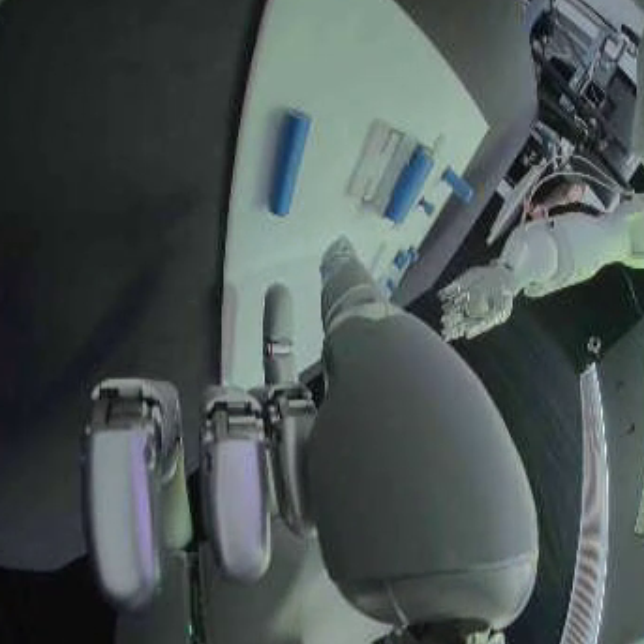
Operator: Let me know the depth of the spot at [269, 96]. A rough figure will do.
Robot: Around 4 inches.
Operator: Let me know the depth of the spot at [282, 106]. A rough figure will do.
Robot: Around 5 inches.
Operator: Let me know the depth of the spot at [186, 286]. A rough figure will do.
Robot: Around 6 inches.
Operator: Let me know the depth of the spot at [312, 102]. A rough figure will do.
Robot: Around 5 inches.
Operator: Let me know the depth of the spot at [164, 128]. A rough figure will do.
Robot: Around 4 inches.
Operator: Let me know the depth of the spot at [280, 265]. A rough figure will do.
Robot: Around 8 inches.
